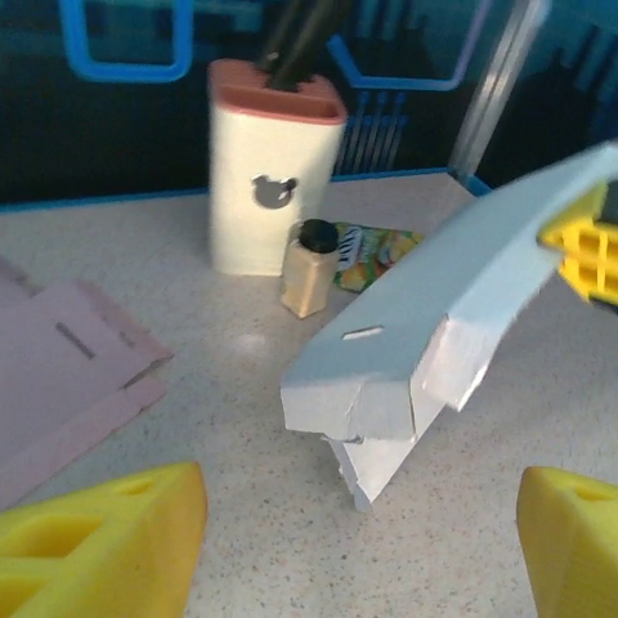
Is my end effector aligned on the box seen at [457, 303] inside 20 millimeters? (yes/no)
no
How far does the TCP still need to travel forward to reach the level of the box seen at [457, 303]?
roughly 135 millimeters
